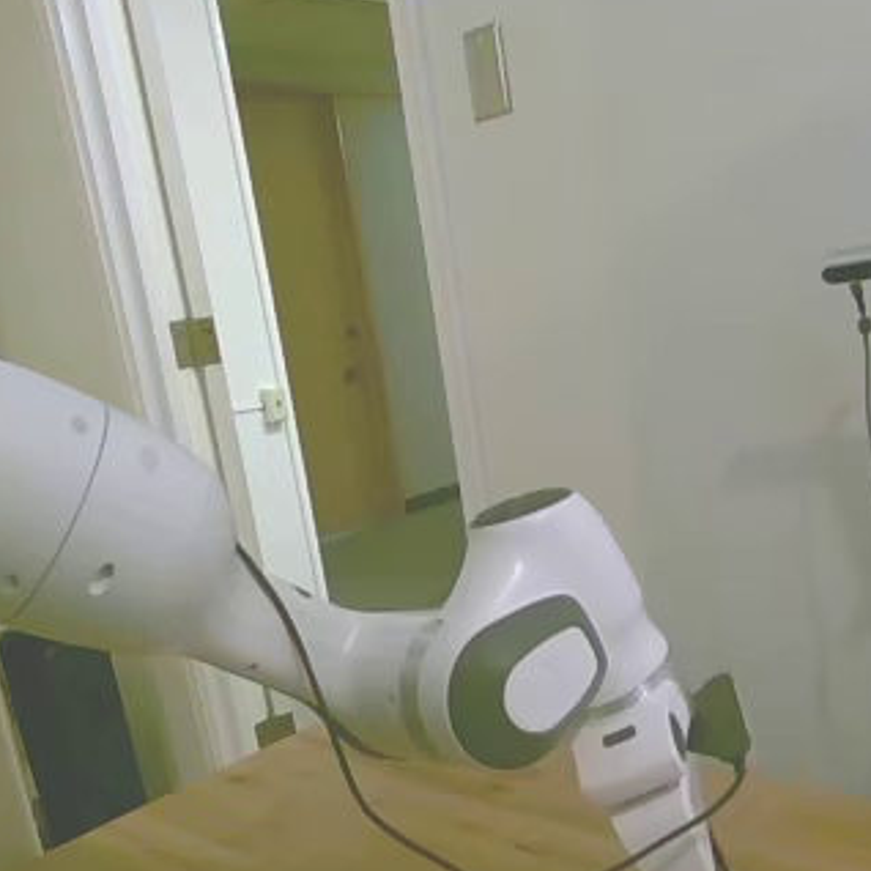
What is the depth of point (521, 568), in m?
0.624
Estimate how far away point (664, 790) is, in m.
0.641
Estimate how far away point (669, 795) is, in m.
0.638
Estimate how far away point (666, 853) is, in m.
0.639
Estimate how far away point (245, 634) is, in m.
0.612
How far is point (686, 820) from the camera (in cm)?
63.4
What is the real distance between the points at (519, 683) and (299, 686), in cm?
14.4
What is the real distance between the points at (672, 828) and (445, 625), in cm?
18.0
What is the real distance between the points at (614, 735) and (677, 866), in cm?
8.6
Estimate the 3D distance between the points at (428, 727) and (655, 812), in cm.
14.6
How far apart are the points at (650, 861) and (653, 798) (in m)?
0.038
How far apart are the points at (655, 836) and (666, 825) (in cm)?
0.9
